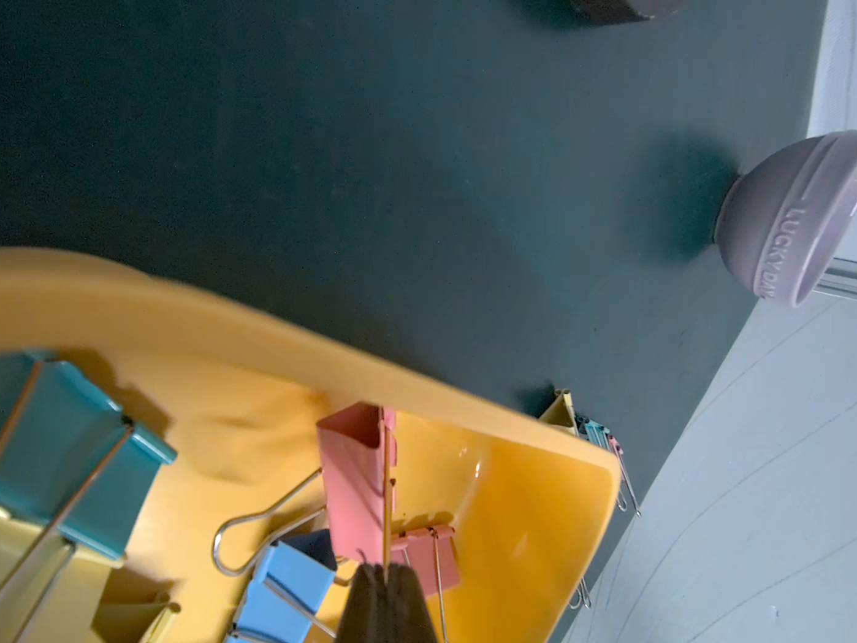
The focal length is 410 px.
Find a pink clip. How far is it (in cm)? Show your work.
Pixel: (412, 548)
Edge pixels: (420, 529), (430, 595)
Size in pixels = sqrt((430 - 420)**2 + (595 - 529)**2) = 67 px
Actual size ~ 3.0 cm
Depth = focal length * actual size / size in pixels = 410 * 3.0 / 67 = 18.4 cm
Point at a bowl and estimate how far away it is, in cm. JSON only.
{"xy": [788, 208], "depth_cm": 25.9}
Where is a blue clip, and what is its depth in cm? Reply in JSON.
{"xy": [293, 576], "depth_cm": 14.1}
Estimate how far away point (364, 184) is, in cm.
12.0
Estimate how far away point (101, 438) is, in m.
0.091
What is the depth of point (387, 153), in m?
0.121
